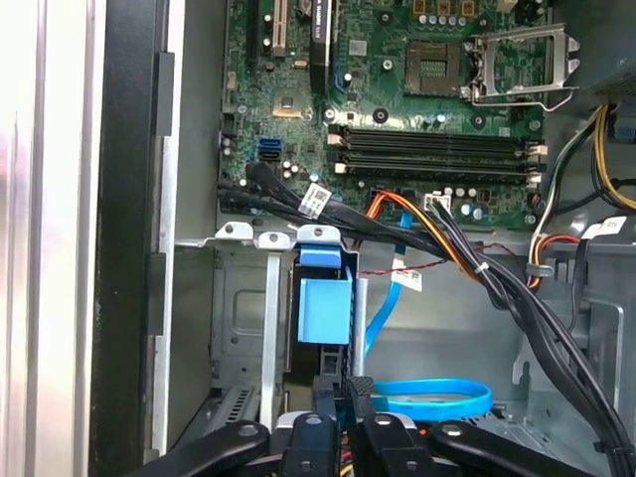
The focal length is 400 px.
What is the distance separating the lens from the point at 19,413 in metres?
0.322

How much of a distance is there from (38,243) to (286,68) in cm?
24.7

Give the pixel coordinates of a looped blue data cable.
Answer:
(437, 397)

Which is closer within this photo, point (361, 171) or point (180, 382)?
point (180, 382)

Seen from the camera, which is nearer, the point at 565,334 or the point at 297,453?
the point at 297,453

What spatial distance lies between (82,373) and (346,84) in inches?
12.33

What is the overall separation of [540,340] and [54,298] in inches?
13.91

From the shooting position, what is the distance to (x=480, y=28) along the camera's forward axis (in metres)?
0.296

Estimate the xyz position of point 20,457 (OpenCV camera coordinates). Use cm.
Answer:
(-24.4, 17.7, 32.3)

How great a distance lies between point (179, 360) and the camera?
0.227 meters

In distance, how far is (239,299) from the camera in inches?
12.47

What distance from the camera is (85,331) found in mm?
321

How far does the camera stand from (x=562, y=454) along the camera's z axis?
0.841ft

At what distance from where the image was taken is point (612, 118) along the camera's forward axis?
1.004ft

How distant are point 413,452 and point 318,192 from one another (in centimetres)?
15.5

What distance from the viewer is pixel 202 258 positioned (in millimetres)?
277

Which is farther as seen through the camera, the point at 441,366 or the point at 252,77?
the point at 441,366

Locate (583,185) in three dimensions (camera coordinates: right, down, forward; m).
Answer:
(0.211, -0.046, 0.308)
